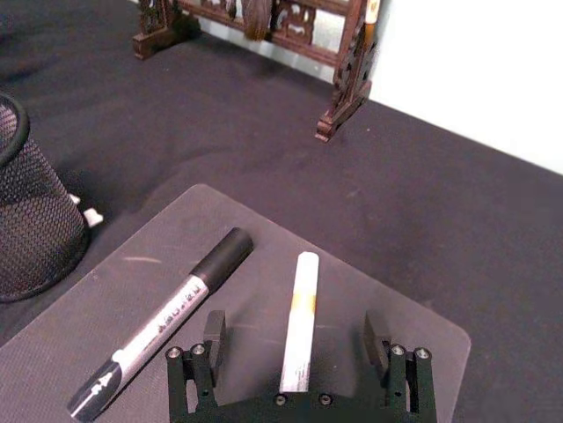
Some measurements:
Q: What is the depth value of the black marker at (176,315) (metres)?
A: The black marker at (176,315) sits about 0.200 m away.
Q: Distance of the black marker at (176,315) relative to the white marker at (304,304) (metres)?
A: 0.075 m or so.
Q: Depth to the white marker at (304,304), please. (in metres)
A: Somewhere near 0.204 m.
Q: Distance of pixel (379,302) from the lens (metres)?
A: It's roughly 0.228 m from the lens.
Q: Is pixel (535,176) nearer to the point the photo was taken from than pixel (85,217)? True or false?
A: False.
Q: Looking at this photo, what's the depth of pixel (187,263) (metres)?
A: It's roughly 0.238 m from the lens.
Q: Pixel (463,348) is how far from the camera (metres)?
A: About 0.212 m from the camera.
